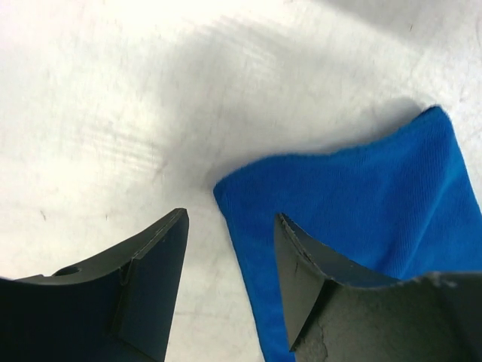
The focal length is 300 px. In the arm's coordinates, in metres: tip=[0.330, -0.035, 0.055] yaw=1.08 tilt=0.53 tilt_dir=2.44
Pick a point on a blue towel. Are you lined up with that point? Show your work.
Blue towel: at (390, 201)
Where the gripper would land: (224, 189)
Offset right in the image ≈ 0.108 m
Offset up in the image ≈ -0.010 m
Image right, in the arm's axes = (cos(yaw), sin(yaw)) = (cos(1.08), sin(1.08)) = (0.471, 0.882)
Image up, in the arm's axes = (-sin(yaw), cos(yaw)) = (-0.882, 0.471)
Move = offset right · image right + offset up · image up = 0.108 · (0.471, 0.882) + (-0.010) · (-0.882, 0.471) = (0.060, 0.091) m
Target = tip + move = (0.330, -0.035) + (0.060, 0.091) = (0.390, 0.056) m
Distance to move = √(0.060² + 0.091²) = 0.109 m
Lined up (within 0.02 m)? 0.109 ≥ 0.02, so no
